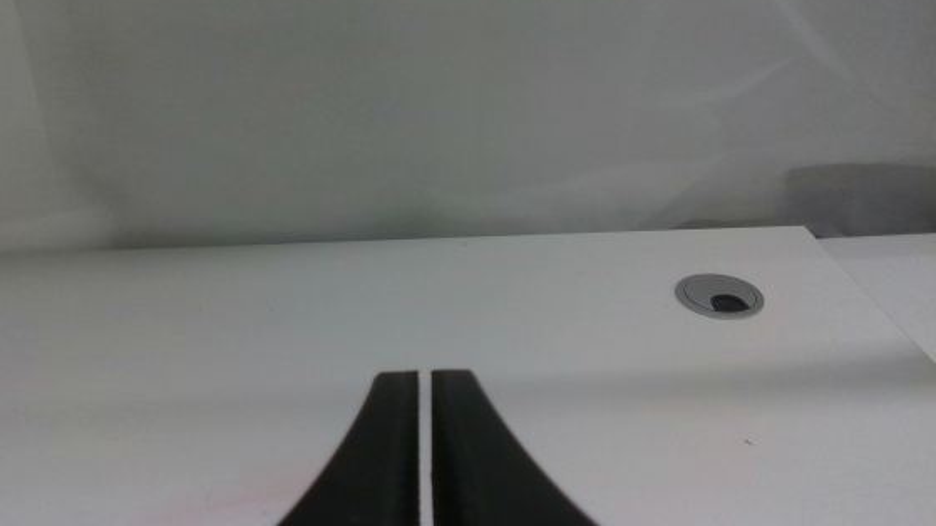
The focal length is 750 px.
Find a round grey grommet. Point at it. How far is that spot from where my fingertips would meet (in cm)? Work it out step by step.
Where the fingertips would meet: pixel (436, 432), depth ≈ 11.9 cm
Round grey grommet: pixel (719, 297), depth ≈ 50.5 cm
Ahead = object depth - fingertip depth = 50.5 - 11.9 = 38.6 cm
Right of the fingertips ≈ 21.2 cm
Down from the fingertips ≈ 1.4 cm
Total distance = √(ahead² + right² + down²) = √(38.6² + 21.2² + 1.4²) = 44.1 cm
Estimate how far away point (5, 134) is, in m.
0.576
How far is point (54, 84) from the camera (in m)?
0.558
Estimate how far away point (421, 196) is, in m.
0.609
